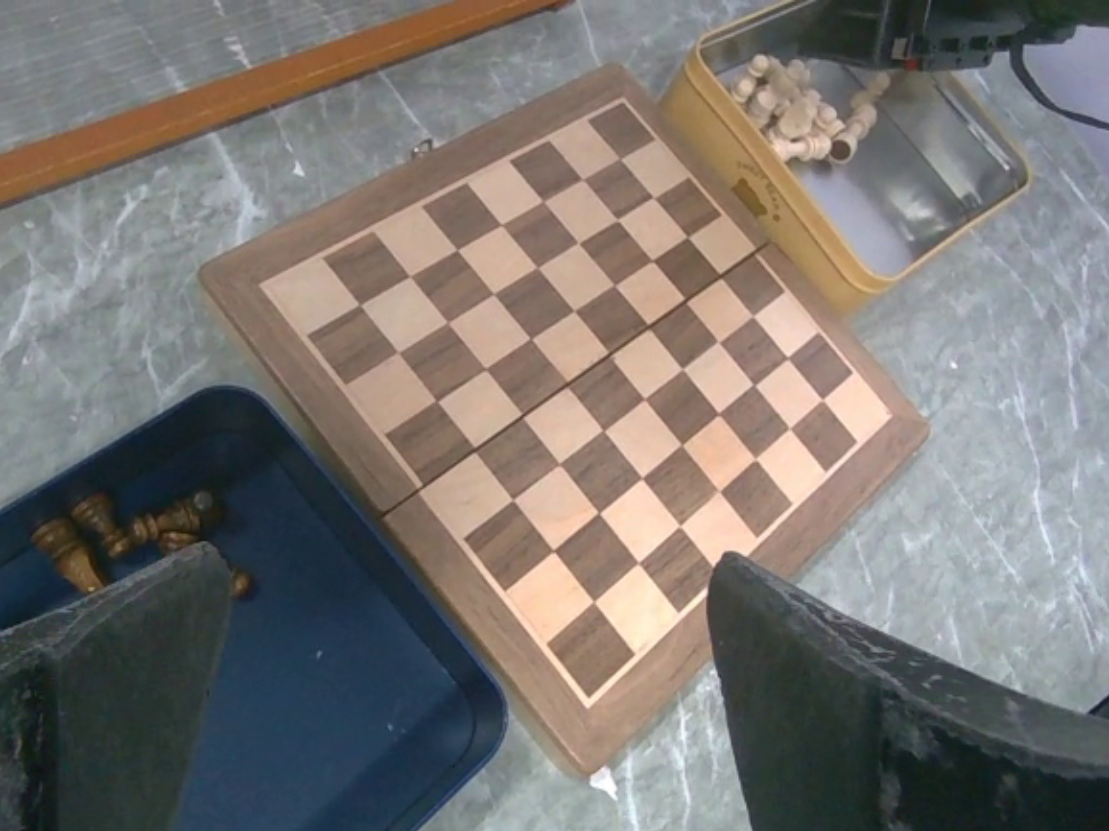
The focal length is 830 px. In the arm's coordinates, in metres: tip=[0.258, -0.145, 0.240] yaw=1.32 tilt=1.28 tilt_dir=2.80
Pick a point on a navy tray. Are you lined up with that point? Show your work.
Navy tray: pixel (355, 709)
Spot straight below the gripper: (332, 697)
Offset right in the picture ≈ 0.010 m
Offset up in the picture ≈ -0.005 m
Picture right, in the arm's axes = (cos(yaw), sin(yaw)) = (cos(1.32), sin(1.32)) = (0.248, 0.969)
Picture up, in the arm's axes = (-sin(yaw), cos(yaw)) = (-0.969, 0.248)
Move = offset right × picture right + offset up × picture up = 0.010 × (0.248, 0.969) + (-0.005) × (-0.969, 0.248) = (0.007, 0.008) m
Target = tip + move = (0.258, -0.145) + (0.007, 0.008) = (0.265, -0.137) m
Distance to move = √(0.007² + 0.008²) = 0.011 m
Lined up (within 0.02 m)? 0.011 < 0.02, so yes
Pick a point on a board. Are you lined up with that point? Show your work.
Board: pixel (599, 411)
Spot straight below the gripper: (332, 697)
Offset right in the picture ≈ 0.118 m
Offset up in the picture ≈ 0.140 m
Picture right, in the arm's axes = (cos(yaw), sin(yaw)) = (cos(1.32), sin(1.32)) = (0.248, 0.969)
Picture up, in the arm's axes = (-sin(yaw), cos(yaw)) = (-0.969, 0.248)
Move = offset right × picture right + offset up × picture up = 0.118 × (0.248, 0.969) + 0.140 × (-0.969, 0.248) = (-0.106, 0.149) m
Target = tip + move = (0.258, -0.145) + (-0.106, 0.149) = (0.152, 0.004) m
Distance to move = √((-0.106)² + 0.149²) = 0.183 m
Lined up (within 0.02 m)? 0.183 ≥ 0.02, so no
